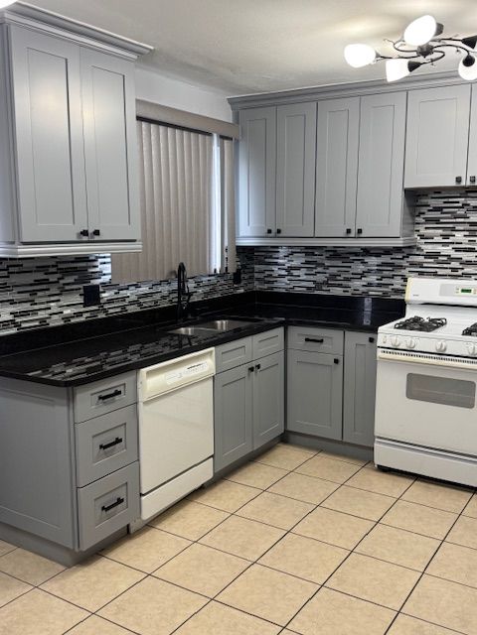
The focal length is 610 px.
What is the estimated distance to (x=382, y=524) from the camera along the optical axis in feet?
9.95

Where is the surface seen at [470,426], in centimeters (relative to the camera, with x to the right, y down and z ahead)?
(126, 59, 332)

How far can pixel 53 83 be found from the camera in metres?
2.68

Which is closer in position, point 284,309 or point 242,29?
point 242,29

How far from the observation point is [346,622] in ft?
7.50

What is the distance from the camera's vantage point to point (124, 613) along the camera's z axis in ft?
7.64

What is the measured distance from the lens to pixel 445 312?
3.84 meters

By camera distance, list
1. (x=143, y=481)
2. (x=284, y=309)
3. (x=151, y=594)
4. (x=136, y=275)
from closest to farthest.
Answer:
(x=151, y=594) → (x=143, y=481) → (x=136, y=275) → (x=284, y=309)

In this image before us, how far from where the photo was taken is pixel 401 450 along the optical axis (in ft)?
11.6

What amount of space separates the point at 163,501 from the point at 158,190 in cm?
177

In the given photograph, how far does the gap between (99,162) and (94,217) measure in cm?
27

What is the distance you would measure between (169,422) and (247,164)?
2.09 metres

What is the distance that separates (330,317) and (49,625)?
8.12 feet

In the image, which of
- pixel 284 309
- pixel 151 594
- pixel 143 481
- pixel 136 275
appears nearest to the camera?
pixel 151 594

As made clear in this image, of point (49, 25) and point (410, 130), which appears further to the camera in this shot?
point (410, 130)

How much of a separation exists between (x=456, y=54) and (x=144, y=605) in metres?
3.02

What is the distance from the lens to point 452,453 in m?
3.41

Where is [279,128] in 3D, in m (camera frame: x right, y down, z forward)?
(0.28, -1.29, 4.15)

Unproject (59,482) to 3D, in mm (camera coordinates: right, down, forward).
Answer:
(-758, 700, 2582)

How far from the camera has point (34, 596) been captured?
2434 mm

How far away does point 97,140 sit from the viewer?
115 inches

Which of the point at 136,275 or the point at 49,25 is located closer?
the point at 49,25

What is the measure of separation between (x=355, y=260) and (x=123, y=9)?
2.37 metres
